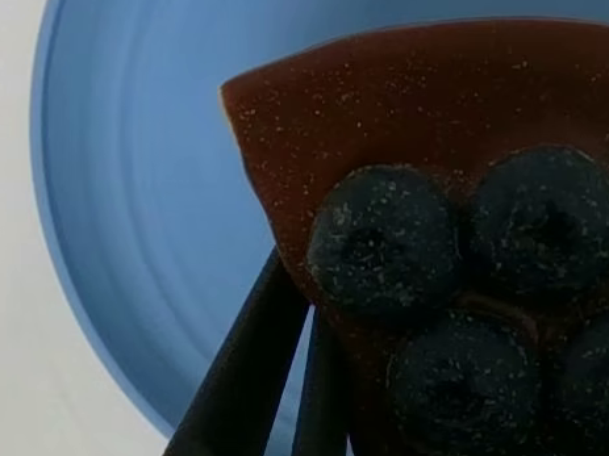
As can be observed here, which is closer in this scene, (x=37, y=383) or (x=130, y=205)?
(x=130, y=205)

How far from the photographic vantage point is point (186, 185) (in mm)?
236

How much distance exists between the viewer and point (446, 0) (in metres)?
0.226

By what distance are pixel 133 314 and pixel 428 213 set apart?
14.9cm

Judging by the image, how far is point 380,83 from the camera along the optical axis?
0.319 feet

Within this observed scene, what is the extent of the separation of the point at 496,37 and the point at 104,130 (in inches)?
6.25

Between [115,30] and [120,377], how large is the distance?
9.1 centimetres

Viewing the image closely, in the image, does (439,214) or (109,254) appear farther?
(109,254)

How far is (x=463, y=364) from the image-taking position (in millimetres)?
92

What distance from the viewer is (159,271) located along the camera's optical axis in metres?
0.232

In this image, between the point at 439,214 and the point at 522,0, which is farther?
the point at 522,0

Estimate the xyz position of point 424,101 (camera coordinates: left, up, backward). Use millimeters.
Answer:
(-14, 14, -96)

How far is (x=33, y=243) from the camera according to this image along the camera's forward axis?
25.9cm

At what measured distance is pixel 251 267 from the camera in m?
0.233

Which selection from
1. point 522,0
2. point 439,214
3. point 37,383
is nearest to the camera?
point 439,214

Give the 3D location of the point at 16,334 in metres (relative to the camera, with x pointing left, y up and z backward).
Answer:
(0.081, -0.031, -0.259)

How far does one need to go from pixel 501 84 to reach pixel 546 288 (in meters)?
0.023

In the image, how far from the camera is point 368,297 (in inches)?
3.69

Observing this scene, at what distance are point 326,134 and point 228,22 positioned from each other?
0.145 m

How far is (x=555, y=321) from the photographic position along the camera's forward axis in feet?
0.311

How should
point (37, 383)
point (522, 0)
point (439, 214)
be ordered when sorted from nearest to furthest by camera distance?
point (439, 214) < point (522, 0) < point (37, 383)

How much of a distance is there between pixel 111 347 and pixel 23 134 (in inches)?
2.99

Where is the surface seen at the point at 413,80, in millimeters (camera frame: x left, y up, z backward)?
(-13, 17, -96)
